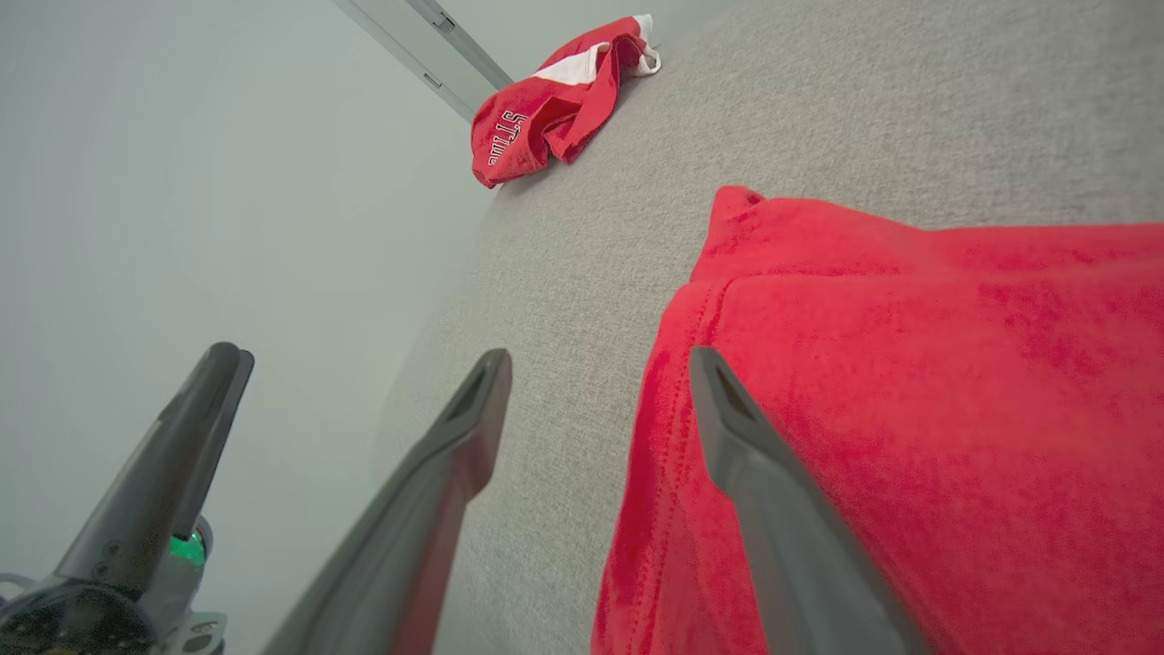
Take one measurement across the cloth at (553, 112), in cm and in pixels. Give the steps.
True span ≈ 20.6 cm
Edge pixels: (473, 169), (649, 46)
Span in the image = √((649 - 473)² + (169 - 46)²) = 215 px
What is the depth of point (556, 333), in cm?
26.9
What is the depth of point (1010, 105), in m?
0.139
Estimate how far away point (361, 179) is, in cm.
75.2
